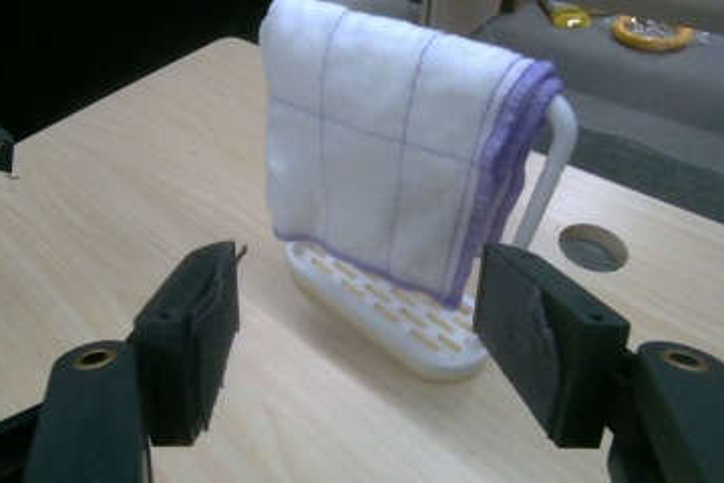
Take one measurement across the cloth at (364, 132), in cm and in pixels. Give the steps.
True size ≈ 12.9 cm
Opposite edges: (267, 96), (517, 191)
Size in the image = √((517 − 267)² + (191 − 96)²) = 267 px
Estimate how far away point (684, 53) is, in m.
1.690
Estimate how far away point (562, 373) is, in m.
0.070
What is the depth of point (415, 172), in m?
0.196
